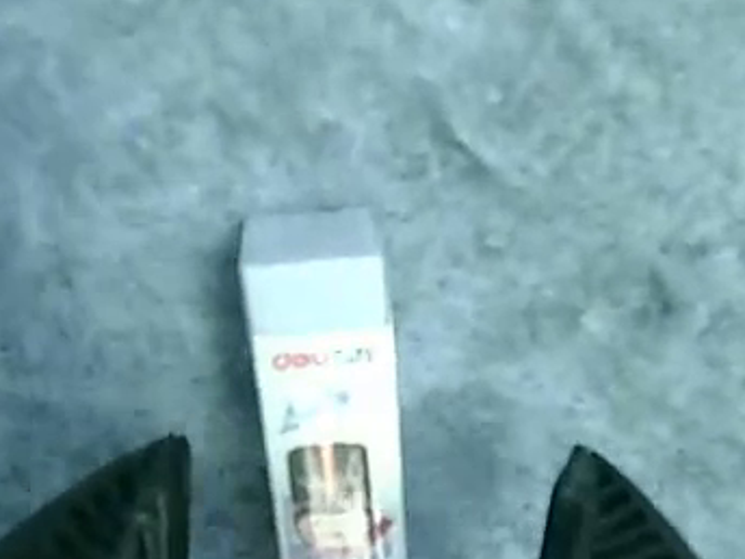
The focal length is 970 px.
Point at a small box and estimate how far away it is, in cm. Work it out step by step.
Position in the image: (325, 434)
Edges: (265, 446), (398, 428)
Apparent size = √((398 − 265)² + (446 − 428)²) = 134 px
Actual size ≈ 1.7 cm
Depth = focal length × actual size ÷ apparent size = 970 × 1.7 ÷ 134 = 12.3 cm
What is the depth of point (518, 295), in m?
0.133
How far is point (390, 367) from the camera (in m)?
0.115
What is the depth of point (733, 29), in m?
0.117
